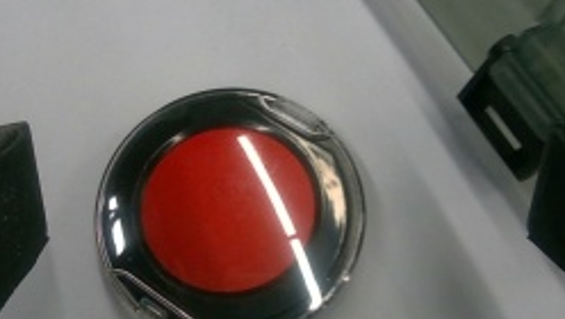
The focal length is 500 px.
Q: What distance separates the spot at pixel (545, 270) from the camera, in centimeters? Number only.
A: 11.9
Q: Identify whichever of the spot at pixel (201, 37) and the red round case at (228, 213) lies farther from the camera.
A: spot at pixel (201, 37)
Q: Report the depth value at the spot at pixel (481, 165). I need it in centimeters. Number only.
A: 13.0
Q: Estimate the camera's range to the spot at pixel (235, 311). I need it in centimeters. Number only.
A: 10.8
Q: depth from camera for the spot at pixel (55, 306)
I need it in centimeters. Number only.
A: 11.0
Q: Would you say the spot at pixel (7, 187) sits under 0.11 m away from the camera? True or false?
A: True.
